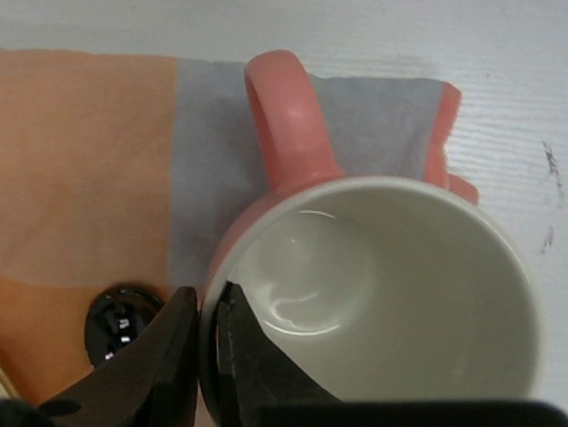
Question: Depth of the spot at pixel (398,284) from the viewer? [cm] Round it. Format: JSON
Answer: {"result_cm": 20}

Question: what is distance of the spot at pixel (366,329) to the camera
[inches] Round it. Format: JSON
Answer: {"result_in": 8}

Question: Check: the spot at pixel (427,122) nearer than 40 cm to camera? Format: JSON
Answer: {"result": true}

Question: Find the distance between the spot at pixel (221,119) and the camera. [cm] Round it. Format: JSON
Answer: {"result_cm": 21}

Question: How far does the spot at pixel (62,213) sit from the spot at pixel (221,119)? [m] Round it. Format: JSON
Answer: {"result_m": 0.07}

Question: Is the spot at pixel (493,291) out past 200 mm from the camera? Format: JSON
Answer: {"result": false}

